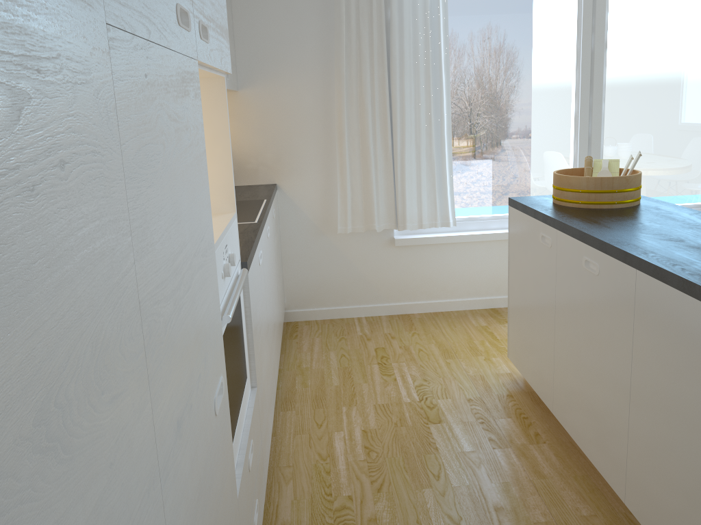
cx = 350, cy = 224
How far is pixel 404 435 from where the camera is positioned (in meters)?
2.66

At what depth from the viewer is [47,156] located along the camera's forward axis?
1.71 feet

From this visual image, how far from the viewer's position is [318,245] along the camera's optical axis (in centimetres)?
405

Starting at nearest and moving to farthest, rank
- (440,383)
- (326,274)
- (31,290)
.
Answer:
(31,290) → (440,383) → (326,274)

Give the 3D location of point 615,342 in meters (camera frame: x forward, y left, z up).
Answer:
(2.01, -0.88, -0.39)

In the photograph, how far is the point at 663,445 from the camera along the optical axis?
5.77ft

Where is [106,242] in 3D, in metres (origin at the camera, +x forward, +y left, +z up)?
(0.65, 0.26, -0.02)

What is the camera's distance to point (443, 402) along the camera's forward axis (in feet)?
9.65

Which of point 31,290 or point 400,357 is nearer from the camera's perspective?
point 31,290

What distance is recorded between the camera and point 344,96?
3.79 meters

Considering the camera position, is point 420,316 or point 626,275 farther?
point 420,316

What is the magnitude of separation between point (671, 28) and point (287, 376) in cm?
335

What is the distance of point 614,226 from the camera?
226 cm

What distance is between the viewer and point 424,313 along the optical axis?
4.17 metres

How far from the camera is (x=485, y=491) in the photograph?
2.26m

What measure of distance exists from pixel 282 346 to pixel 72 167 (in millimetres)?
3247

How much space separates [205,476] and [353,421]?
5.80 ft

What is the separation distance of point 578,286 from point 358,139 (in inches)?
76.5

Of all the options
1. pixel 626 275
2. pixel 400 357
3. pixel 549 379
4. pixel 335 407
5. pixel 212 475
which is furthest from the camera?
pixel 400 357

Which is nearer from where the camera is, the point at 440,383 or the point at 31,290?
the point at 31,290

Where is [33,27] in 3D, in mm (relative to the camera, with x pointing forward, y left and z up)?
(507, 266, 165)

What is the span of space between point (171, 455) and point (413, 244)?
3241mm

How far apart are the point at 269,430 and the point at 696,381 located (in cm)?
156
